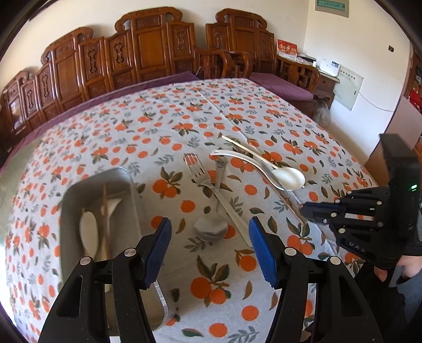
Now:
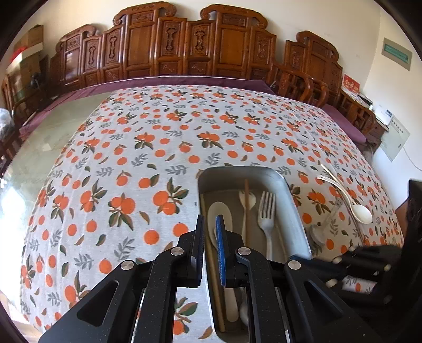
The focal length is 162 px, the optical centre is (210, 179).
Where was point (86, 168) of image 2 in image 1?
[26, 210]
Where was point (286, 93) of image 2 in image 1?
[210, 75]
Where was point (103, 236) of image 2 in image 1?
[37, 257]
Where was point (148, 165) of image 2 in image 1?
[56, 195]
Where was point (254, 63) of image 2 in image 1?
[176, 57]
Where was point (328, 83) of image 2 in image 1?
[259, 52]
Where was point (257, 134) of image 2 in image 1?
[145, 132]
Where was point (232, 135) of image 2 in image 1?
[120, 142]
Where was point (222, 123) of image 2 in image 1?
[114, 133]
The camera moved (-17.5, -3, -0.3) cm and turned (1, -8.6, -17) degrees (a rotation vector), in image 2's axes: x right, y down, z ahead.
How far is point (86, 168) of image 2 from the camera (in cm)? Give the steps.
Match in image 1: (26, 210)
Lens distortion: too large to triangulate
Estimated depth ~ 25.5 cm
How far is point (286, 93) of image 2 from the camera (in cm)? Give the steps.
Match in image 1: (210, 75)
Lens distortion: too large to triangulate
Estimated depth ~ 86.5 cm
